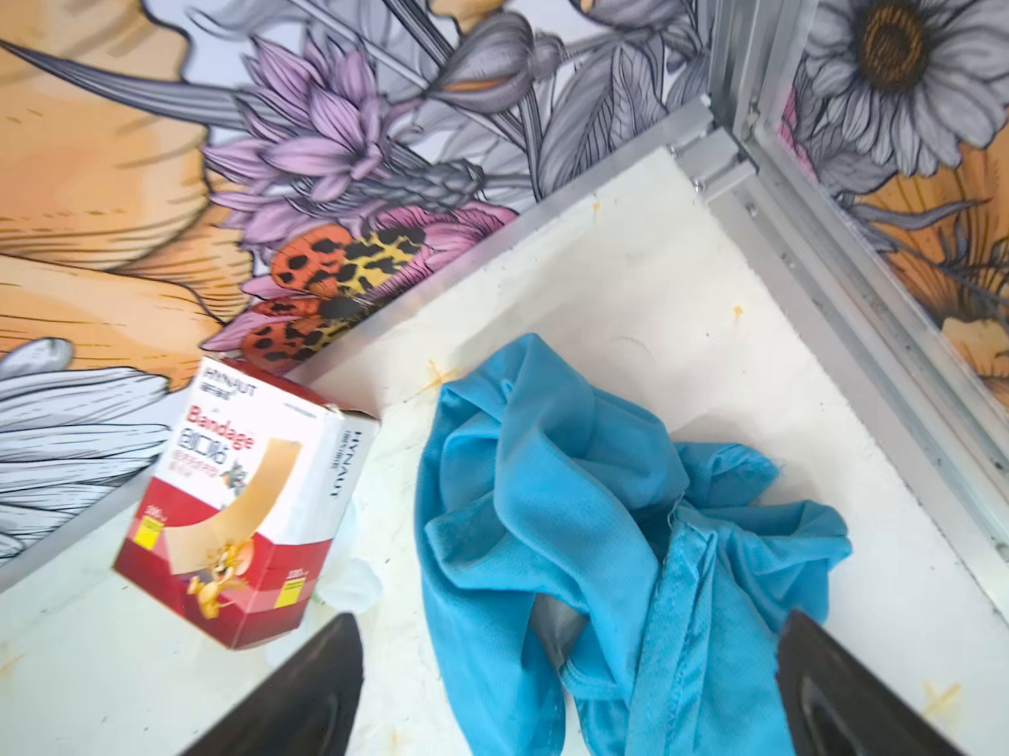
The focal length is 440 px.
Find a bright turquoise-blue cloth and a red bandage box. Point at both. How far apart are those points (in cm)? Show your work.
Bright turquoise-blue cloth: at (565, 504), depth ≈ 15.8 cm
Red bandage box: at (235, 523), depth ≈ 25.6 cm
Gap across the image ≈ 19.5 cm
Depth gap = 25.6 - 15.8 = 9.8 cm
Distance = √(gap across the image² + depth gap²) = √(19.5² + 9.8²) = 21.8 cm
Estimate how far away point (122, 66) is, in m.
0.157
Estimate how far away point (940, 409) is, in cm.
27.0
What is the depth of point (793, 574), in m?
0.202
